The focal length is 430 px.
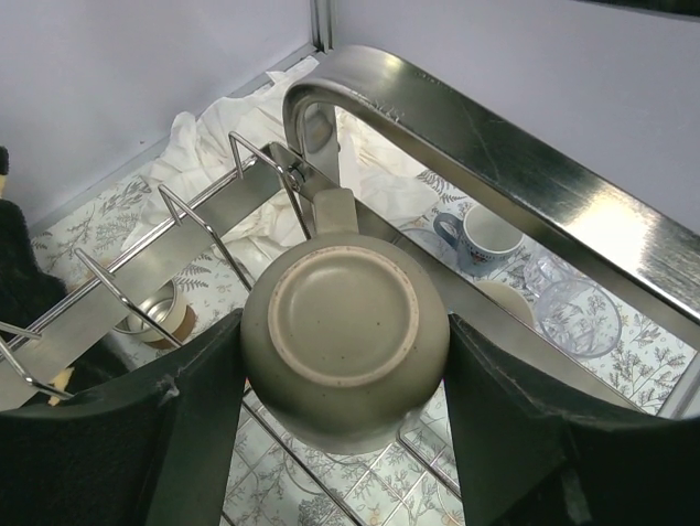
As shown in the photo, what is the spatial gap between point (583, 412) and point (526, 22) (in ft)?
1.808

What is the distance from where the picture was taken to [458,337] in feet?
0.394

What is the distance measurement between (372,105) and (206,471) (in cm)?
10.0

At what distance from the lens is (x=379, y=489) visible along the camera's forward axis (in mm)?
438

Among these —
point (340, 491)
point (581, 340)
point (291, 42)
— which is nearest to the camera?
point (340, 491)

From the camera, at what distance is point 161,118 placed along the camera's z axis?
2.107ft

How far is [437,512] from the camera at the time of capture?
428mm

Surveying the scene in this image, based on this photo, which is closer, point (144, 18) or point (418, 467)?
point (418, 467)

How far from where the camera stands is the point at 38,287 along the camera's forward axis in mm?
403

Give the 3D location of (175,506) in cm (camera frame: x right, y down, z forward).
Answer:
(-3.5, 4.8, 8.4)

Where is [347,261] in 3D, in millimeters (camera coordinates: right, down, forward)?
(-1, 0, 119)

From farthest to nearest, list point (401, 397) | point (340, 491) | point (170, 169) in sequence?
1. point (170, 169)
2. point (340, 491)
3. point (401, 397)

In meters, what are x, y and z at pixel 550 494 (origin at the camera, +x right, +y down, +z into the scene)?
(0.031, 0.035, 0.064)

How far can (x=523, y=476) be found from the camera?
73 millimetres

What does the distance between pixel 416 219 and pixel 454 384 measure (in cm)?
46.3

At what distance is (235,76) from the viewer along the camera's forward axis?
69.4 cm

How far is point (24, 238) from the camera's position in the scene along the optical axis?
0.423 meters

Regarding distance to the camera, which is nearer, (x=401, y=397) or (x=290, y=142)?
(x=401, y=397)

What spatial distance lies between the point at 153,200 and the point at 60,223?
0.148 m

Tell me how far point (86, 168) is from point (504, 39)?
23.10 inches

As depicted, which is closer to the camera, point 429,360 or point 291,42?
point 429,360

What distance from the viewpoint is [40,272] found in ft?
1.372

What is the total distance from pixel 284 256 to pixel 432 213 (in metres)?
0.484
